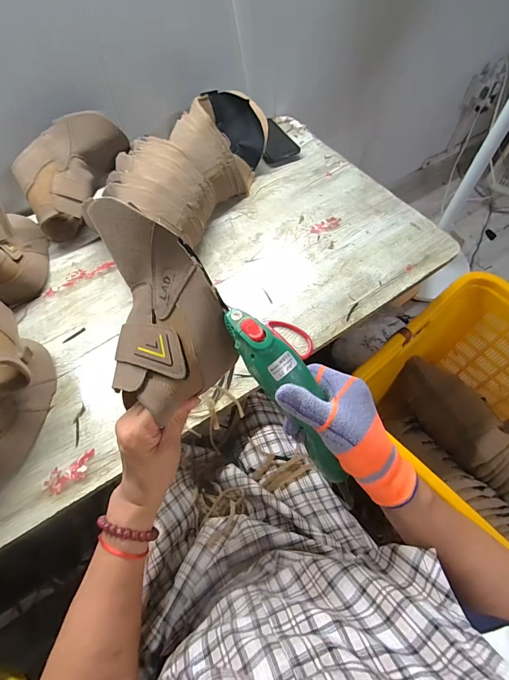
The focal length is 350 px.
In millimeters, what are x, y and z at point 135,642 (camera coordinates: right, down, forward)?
(-107, 273, 313)

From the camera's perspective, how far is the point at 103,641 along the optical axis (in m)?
0.297

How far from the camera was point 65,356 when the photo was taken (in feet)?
1.909

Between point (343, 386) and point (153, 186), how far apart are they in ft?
1.586

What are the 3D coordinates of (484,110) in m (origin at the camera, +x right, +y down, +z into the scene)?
(0.947, -0.944, 1.431)

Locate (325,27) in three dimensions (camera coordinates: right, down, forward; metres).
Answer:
(0.204, -0.891, 0.997)

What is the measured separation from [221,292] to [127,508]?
40.9 cm

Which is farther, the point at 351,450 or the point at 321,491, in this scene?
the point at 321,491

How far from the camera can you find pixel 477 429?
2.905 feet

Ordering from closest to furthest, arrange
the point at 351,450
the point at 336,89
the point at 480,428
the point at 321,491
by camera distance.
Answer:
the point at 351,450 < the point at 321,491 < the point at 480,428 < the point at 336,89

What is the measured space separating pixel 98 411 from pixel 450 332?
0.907 metres

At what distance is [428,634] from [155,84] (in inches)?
37.54

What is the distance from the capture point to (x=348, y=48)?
1030 millimetres

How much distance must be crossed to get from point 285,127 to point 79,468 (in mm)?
941

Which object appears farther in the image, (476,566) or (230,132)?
(230,132)

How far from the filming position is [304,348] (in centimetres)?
58.1

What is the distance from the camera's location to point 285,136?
88.7 cm

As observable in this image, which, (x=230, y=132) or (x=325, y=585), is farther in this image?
(x=230, y=132)

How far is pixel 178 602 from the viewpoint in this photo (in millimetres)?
413

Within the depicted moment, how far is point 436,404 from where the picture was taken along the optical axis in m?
0.934

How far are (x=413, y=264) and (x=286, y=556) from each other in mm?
559

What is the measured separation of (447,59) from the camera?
141.2 cm

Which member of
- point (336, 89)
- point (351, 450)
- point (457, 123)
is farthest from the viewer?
point (457, 123)
